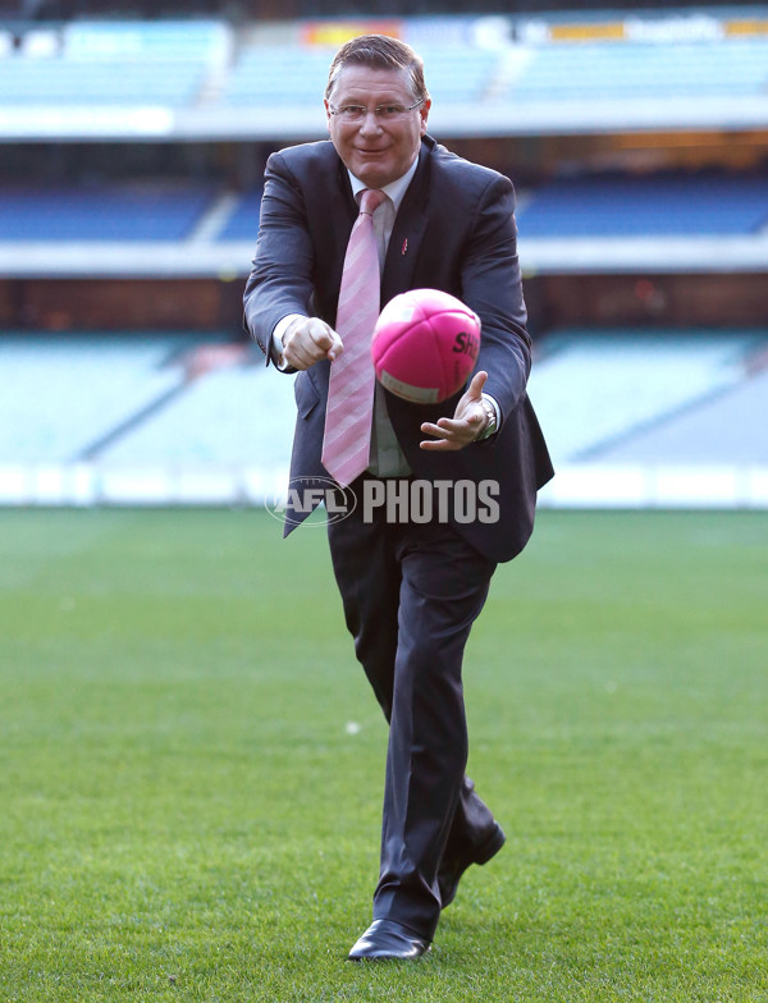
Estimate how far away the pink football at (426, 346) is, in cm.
643.7
